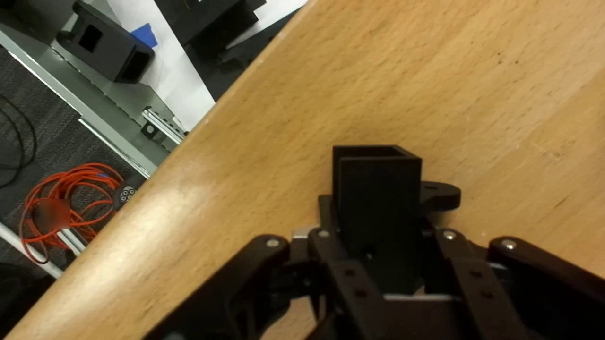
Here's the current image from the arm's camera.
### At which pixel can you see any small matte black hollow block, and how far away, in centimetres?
(381, 203), 13.8 centimeters

